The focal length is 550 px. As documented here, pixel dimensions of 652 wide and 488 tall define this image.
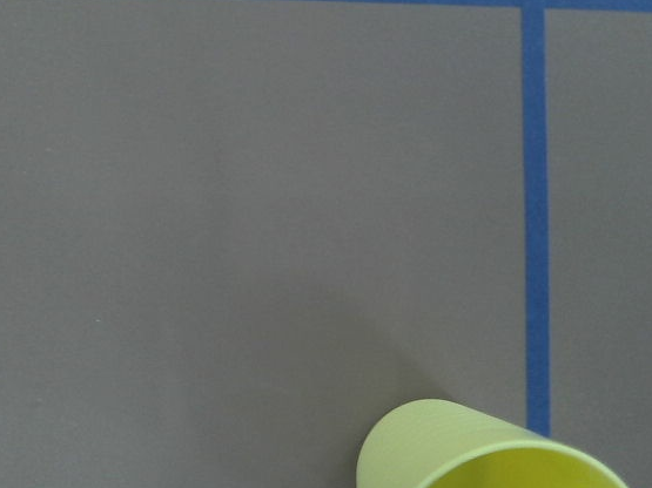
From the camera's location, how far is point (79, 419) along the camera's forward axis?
0.201m

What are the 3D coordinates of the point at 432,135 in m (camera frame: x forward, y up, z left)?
(0.218, 0.043, -0.042)

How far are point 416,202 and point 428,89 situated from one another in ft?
0.148

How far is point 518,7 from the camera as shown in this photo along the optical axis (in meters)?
0.223

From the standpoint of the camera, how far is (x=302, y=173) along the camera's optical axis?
0.698 feet

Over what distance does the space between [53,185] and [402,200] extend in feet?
0.432

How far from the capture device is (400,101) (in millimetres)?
217

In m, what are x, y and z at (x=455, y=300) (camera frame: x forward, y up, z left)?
(0.217, -0.023, -0.052)

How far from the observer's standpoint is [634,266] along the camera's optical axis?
0.225m

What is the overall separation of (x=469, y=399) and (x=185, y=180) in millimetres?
141

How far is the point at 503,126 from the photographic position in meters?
0.221

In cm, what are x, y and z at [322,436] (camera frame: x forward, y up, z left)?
(21.0, -7.5, 0.1)

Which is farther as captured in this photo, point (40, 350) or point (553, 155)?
point (553, 155)

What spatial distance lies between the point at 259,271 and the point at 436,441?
8.9 cm

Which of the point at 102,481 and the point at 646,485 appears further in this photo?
the point at 646,485

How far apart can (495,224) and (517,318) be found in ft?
0.128

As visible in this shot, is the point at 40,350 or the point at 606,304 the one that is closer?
the point at 40,350

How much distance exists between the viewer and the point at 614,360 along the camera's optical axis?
0.223 metres

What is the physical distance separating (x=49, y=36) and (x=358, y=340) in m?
0.163

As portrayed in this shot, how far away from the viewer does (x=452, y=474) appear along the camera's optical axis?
210 mm

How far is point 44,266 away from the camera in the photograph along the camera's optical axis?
20.2 centimetres
